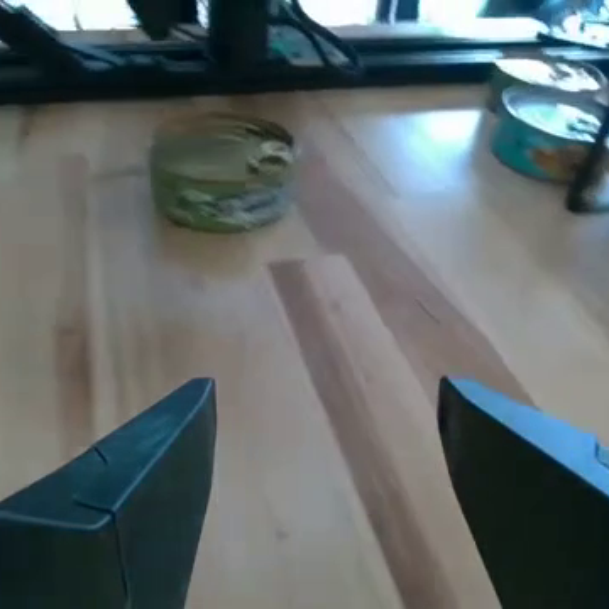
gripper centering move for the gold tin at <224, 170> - 43 mm left, then 20 mm up.
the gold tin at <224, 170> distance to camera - 297 mm.
